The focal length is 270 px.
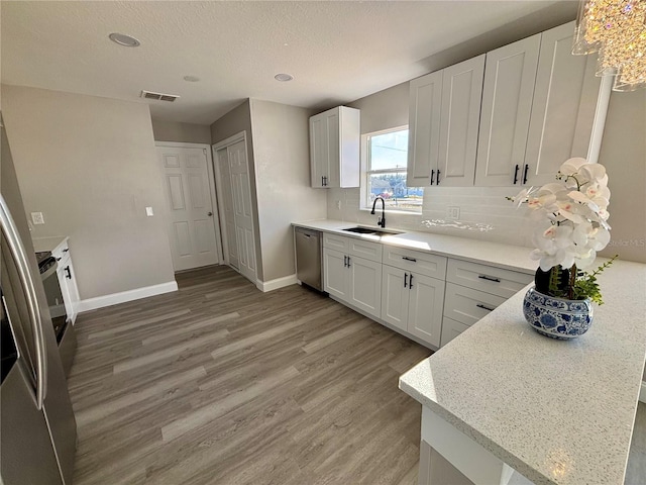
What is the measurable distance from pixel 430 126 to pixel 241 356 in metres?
2.59

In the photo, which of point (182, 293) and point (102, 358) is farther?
point (182, 293)

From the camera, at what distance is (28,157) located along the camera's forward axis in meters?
2.79

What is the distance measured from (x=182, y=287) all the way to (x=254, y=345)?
6.79 ft

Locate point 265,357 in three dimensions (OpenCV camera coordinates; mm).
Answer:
(-497, 999, 2340)

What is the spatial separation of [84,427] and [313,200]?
127 inches

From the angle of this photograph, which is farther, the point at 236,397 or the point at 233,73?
the point at 233,73

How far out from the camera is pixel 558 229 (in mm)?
833

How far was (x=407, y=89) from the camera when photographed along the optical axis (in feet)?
9.40

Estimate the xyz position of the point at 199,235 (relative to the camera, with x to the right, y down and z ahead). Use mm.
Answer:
(-2247, -119, 4879)

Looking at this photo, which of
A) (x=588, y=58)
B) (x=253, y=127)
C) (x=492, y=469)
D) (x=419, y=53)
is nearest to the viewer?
(x=492, y=469)

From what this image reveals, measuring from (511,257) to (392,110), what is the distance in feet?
6.74

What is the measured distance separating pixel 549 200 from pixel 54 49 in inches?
127

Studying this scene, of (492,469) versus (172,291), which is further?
(172,291)

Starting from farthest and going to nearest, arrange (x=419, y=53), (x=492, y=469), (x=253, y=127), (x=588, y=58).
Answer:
(x=253, y=127) > (x=419, y=53) > (x=588, y=58) > (x=492, y=469)

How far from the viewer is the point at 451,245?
90.4 inches

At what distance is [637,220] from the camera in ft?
5.66

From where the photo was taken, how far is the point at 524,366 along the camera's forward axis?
82cm

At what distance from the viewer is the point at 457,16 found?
5.75 feet

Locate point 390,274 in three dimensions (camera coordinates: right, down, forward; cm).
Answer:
(64, 30, 256)

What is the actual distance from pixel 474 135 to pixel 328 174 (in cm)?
182

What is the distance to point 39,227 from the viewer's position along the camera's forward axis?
9.61 ft

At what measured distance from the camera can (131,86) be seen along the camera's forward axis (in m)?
2.76
